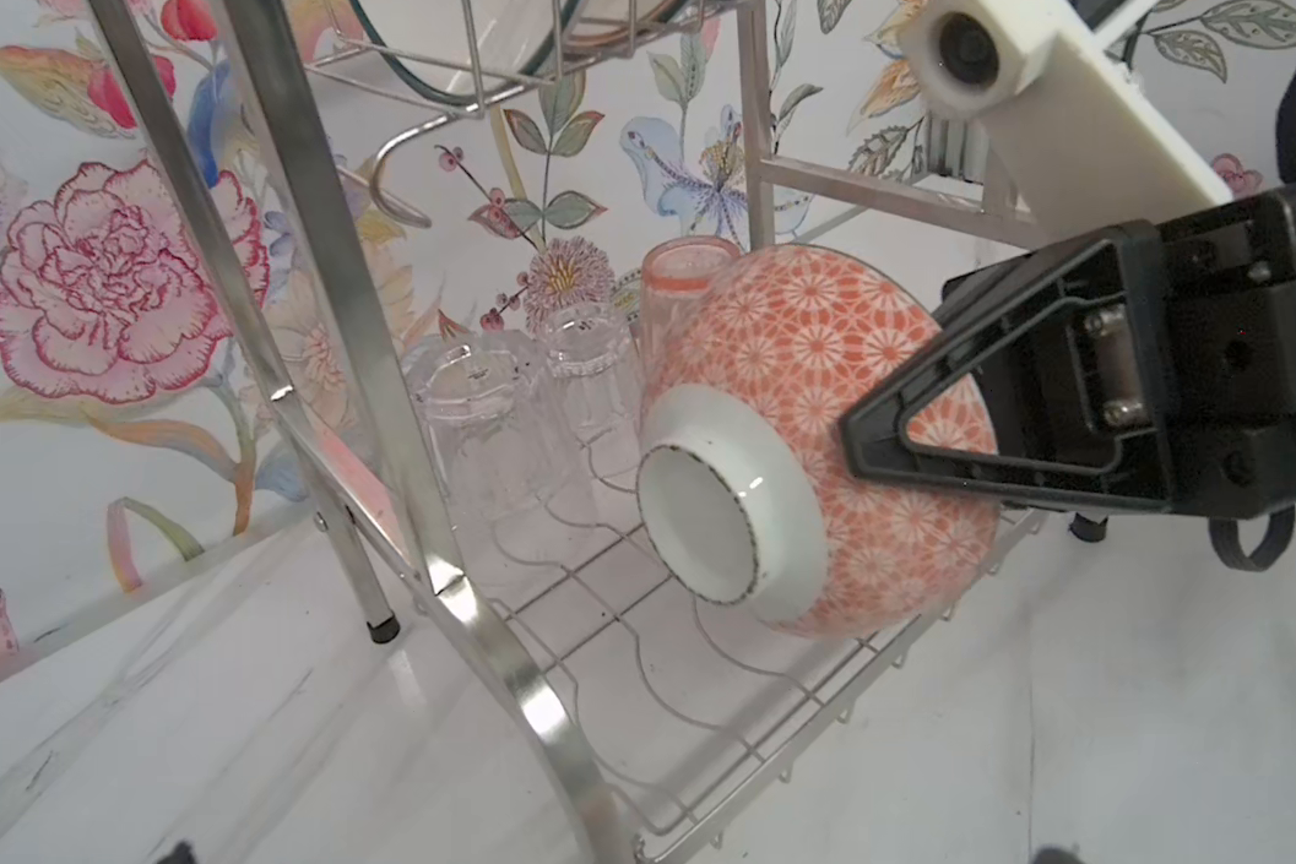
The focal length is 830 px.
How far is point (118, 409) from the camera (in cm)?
50.8
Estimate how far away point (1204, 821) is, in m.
0.316
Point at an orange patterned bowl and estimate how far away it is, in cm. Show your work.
Position in the image: (836, 557)
Edge pixels: (738, 263), (859, 633)
Apparent size = √((859 - 738)² + (633 - 263)²) = 389 px
Real size ≈ 10.2 cm
Depth = focal length · real size / apparent size = 830 · 10.2 / 389 = 21.8 cm
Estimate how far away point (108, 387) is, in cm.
50.1
